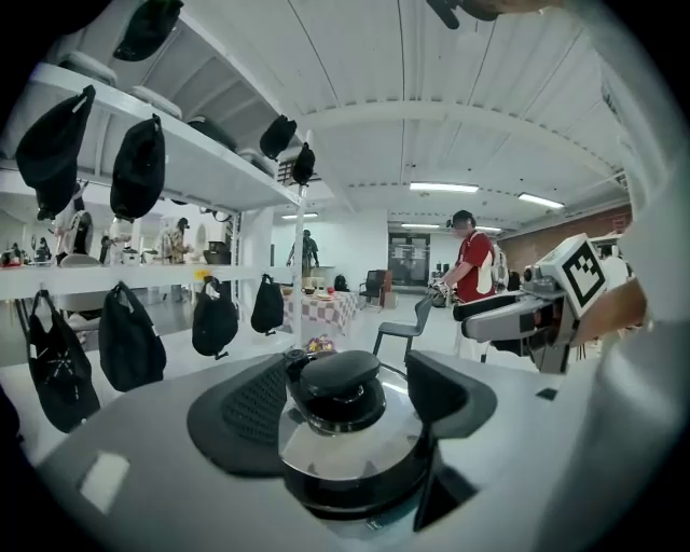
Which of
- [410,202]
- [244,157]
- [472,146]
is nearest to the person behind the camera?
[244,157]

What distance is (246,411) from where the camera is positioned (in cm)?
5.0

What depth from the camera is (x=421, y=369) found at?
68 millimetres

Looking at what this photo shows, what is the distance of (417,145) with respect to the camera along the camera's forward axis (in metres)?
1.931

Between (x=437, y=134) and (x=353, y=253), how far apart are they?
3479mm

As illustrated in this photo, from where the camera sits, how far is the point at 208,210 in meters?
0.895

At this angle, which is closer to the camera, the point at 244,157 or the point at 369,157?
the point at 244,157

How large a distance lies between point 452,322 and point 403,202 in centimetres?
319.6

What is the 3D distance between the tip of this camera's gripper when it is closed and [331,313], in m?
1.137

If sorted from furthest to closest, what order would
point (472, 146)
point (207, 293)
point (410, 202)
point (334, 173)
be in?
point (410, 202) → point (334, 173) → point (472, 146) → point (207, 293)

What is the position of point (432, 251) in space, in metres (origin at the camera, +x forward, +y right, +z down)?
(4.368, 2.467, -0.644)

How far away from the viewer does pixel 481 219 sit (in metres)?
4.109

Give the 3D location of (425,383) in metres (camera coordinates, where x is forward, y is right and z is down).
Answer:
(0.063, 0.036, 0.051)

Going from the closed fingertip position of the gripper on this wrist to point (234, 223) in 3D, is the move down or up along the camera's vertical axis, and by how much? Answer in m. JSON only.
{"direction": "up", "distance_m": 0.447}

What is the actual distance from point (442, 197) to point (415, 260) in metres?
1.830

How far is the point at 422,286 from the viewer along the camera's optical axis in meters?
4.425

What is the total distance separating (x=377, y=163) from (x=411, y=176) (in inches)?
30.56

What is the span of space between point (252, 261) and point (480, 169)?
3.700 meters

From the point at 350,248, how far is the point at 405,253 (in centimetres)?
159.8

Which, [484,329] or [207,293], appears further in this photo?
[207,293]

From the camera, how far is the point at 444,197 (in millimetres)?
3468

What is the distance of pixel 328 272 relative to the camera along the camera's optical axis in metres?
4.636

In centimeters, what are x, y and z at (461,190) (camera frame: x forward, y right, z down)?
(228.1, 196.8, -144.2)

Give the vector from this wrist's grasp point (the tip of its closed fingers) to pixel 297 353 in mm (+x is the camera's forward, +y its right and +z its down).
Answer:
(110, -82, 63)

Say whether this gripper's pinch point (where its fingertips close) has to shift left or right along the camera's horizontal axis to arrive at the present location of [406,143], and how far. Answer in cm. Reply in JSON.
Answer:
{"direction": "right", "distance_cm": 87.4}

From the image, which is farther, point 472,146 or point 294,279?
point 472,146

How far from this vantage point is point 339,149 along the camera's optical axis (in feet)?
7.272
